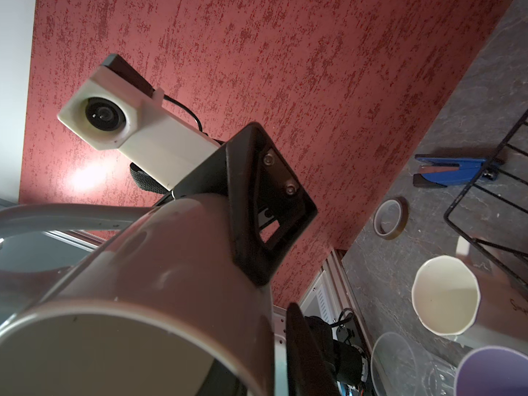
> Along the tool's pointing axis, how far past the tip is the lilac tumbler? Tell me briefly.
58 mm.
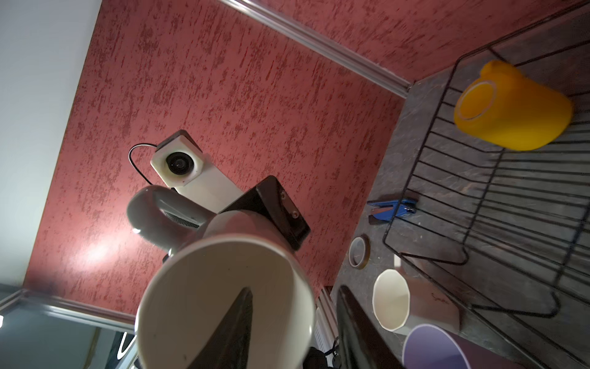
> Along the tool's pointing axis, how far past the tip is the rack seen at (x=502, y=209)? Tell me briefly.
202 mm.
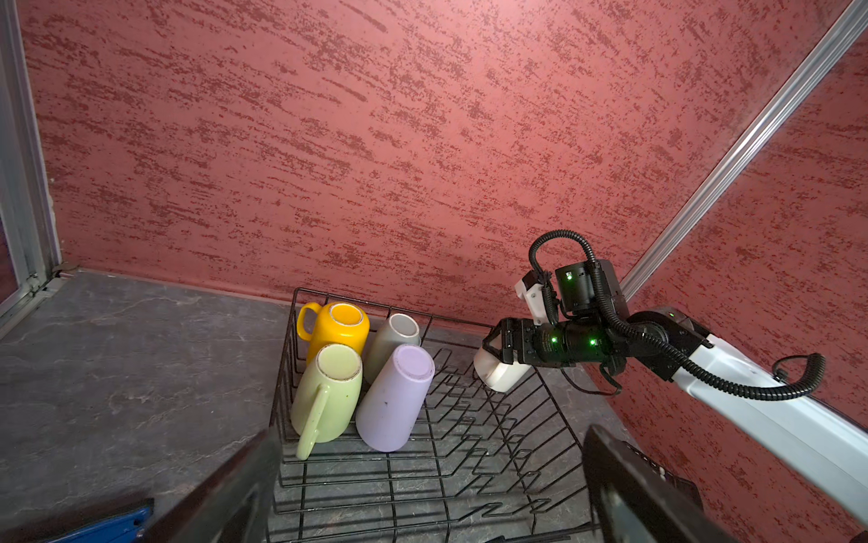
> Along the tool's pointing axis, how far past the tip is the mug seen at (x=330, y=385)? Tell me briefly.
207 mm.
